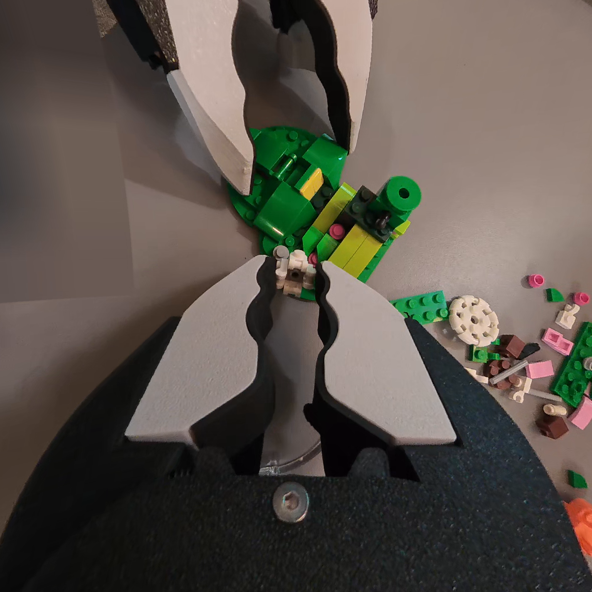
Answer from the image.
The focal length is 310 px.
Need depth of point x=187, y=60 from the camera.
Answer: Approx. 0.108 meters
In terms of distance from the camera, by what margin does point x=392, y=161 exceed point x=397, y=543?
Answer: Approx. 0.133 meters
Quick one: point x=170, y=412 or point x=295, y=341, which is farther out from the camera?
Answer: Point x=295, y=341
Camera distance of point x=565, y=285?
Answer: Approx. 0.188 meters
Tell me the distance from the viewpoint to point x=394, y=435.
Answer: Approx. 0.064 meters
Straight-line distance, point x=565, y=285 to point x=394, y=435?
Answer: Approx. 0.192 meters
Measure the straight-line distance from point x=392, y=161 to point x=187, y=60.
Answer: Approx. 0.119 meters
